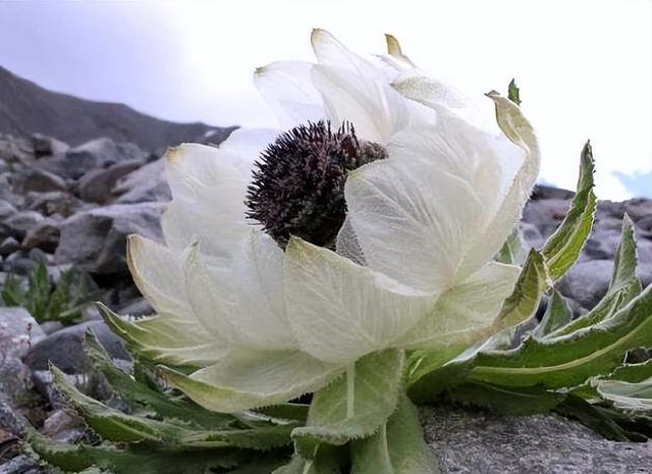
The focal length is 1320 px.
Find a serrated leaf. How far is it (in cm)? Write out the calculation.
Position in the image: (169, 426)
Opposite edges: (55, 385), (289, 442)
Size in pixels = √((289 - 55)² + (442 - 385)²) = 241 px
Actual size ≈ 8.6 cm
Distance from the camera = focal length × actual size / size in pixels = 1320 × 8.6 / 241 = 47.1 cm
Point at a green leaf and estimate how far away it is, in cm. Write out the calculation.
Position in the image: (463, 363)
Opposite edges: (412, 398), (544, 275)
Size in pixels = √((544 - 412)² + (398 - 275)²) = 180 px
Actual size ≈ 6.2 cm
Distance from the camera = focal length × actual size / size in pixels = 1320 × 6.2 / 180 = 45.5 cm
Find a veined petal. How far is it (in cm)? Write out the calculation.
Position in the image: (515, 185)
Opposite edges: (473, 270), (520, 109)
Size in pixels = √((520 - 473)² + (270 - 109)²) = 168 px
Actual size ≈ 5.4 cm
Distance from the camera = focal length × actual size / size in pixels = 1320 × 5.4 / 168 = 42.4 cm
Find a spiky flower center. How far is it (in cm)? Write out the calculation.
Position in the image: (307, 181)
Opposite edges: (266, 231), (352, 126)
Size in pixels = √((352 - 266)² + (231 - 126)²) = 136 px
Actual size ≈ 4.7 cm
Distance from the camera = focal length × actual size / size in pixels = 1320 × 4.7 / 136 = 45.6 cm
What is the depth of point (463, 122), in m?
0.419
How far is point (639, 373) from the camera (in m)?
0.493
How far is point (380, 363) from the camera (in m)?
0.434
